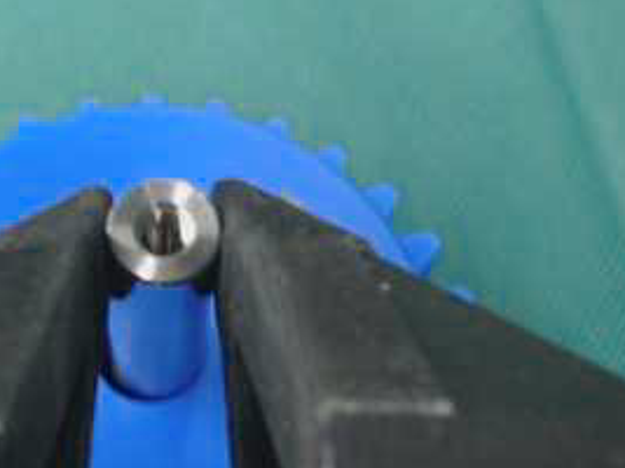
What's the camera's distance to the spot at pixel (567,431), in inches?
Maybe 3.5 inches.
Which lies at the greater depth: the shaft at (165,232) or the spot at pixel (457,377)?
The shaft at (165,232) is the farther one.
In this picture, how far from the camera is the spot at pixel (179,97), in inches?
Estimated at 9.3 inches.
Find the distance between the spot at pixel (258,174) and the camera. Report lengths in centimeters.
It's about 18.4 centimeters away.
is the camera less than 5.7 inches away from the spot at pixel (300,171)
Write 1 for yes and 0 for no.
0
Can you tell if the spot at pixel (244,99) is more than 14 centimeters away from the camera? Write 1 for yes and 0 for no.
1
